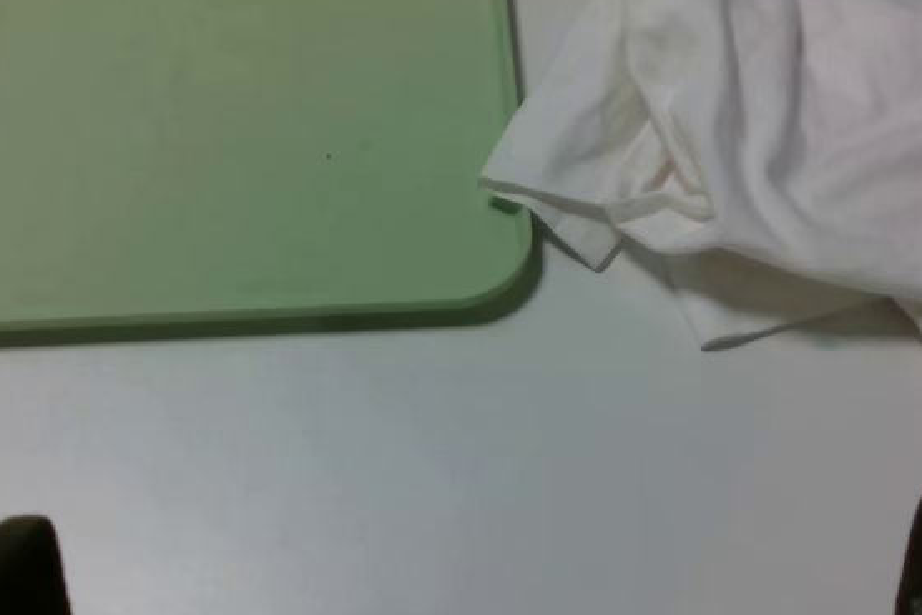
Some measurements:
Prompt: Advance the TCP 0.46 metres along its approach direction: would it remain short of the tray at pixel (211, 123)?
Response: No.

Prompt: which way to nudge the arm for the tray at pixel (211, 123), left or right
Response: Left.

